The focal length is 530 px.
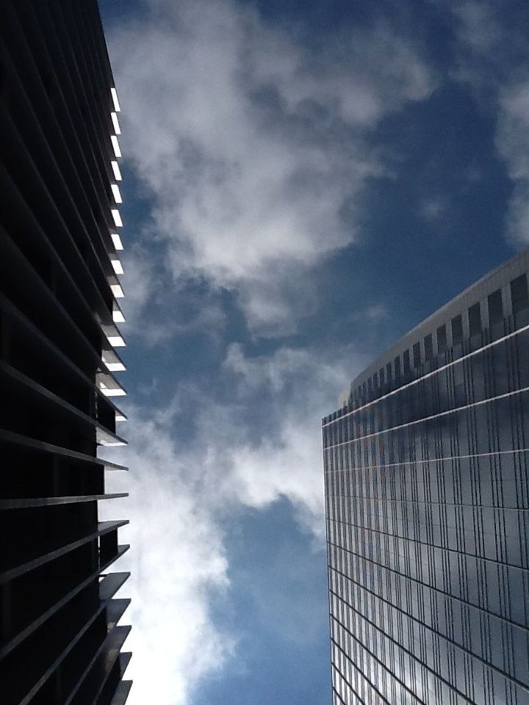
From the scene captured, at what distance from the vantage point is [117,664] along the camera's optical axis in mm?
35156

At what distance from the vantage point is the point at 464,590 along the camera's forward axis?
121 feet

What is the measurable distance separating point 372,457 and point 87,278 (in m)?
39.9

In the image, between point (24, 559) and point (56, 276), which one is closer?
point (24, 559)

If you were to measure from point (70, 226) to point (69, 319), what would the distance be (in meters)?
6.37

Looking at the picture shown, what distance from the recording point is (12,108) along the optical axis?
61.7ft

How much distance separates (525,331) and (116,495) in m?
27.1

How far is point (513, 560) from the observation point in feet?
101

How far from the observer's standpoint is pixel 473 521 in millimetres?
35781

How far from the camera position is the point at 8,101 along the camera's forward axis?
18375mm

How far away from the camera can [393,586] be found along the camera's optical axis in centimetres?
5188

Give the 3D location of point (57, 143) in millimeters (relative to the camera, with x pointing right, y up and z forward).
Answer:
(-9461, 9562, 24125)

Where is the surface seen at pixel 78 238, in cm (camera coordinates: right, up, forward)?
(-1093, 671, 3095)

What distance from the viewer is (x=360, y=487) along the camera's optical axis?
64.2 m

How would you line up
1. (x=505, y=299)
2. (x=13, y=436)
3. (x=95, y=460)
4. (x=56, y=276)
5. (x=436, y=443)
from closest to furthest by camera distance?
(x=13, y=436), (x=56, y=276), (x=95, y=460), (x=505, y=299), (x=436, y=443)

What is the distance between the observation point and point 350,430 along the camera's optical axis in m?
68.9

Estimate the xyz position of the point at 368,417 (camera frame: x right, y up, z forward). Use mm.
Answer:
(12148, -7598, 61625)

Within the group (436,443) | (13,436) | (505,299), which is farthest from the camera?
(436,443)

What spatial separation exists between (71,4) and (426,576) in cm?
4733

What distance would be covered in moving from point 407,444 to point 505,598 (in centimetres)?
1858

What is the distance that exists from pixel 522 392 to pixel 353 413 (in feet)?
124

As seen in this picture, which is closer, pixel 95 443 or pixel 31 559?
pixel 31 559
